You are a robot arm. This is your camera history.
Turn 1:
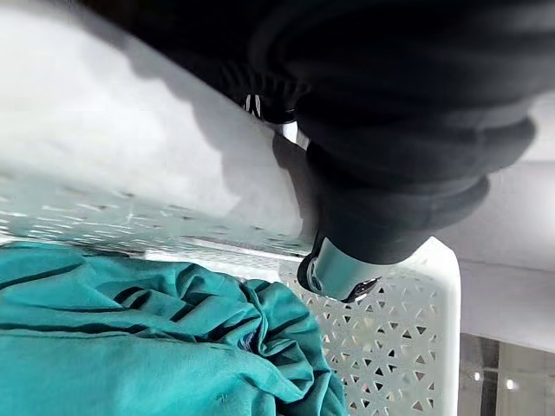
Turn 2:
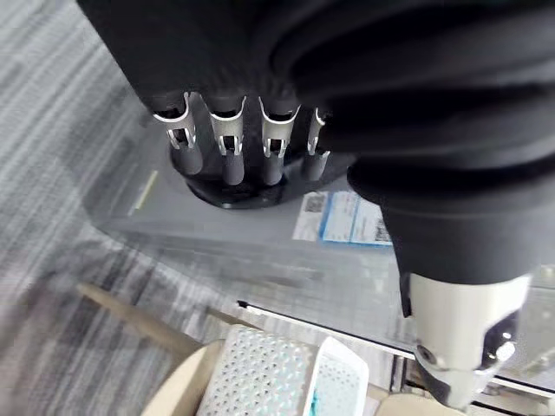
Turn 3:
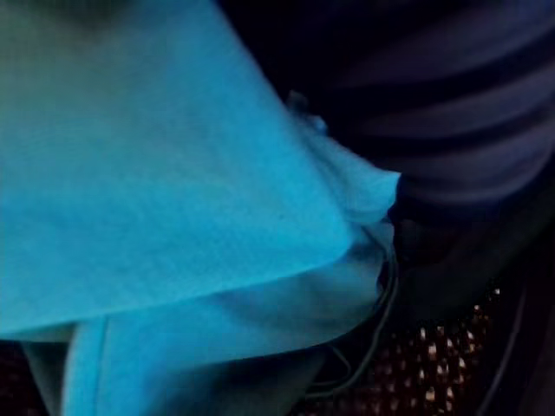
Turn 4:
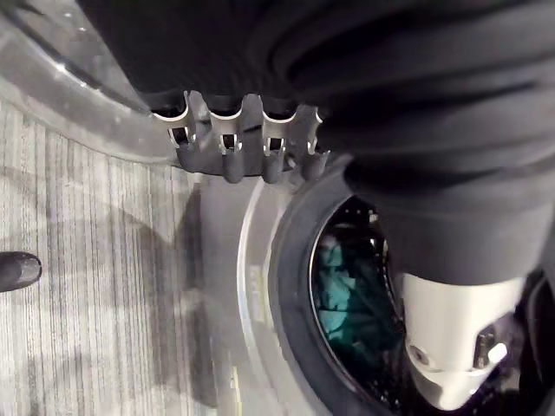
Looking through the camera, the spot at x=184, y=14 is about 2.5 in away.
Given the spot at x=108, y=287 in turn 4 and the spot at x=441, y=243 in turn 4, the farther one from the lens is the spot at x=108, y=287 in turn 4.
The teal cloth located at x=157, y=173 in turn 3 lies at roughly 2.3 in from the camera.
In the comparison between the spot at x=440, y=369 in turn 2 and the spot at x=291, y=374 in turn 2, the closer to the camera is the spot at x=440, y=369 in turn 2.
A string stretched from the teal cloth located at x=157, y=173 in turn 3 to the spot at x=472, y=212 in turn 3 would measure 3.6 in.
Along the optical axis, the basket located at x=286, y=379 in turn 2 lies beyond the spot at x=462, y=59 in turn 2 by 8.8 in.
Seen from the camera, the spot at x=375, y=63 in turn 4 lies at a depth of 2.0 in.
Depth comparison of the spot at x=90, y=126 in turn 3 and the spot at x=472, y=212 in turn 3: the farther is the spot at x=472, y=212 in turn 3.
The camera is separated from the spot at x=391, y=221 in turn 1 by 2.5 in.
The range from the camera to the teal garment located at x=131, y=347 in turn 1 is 4.0 in.
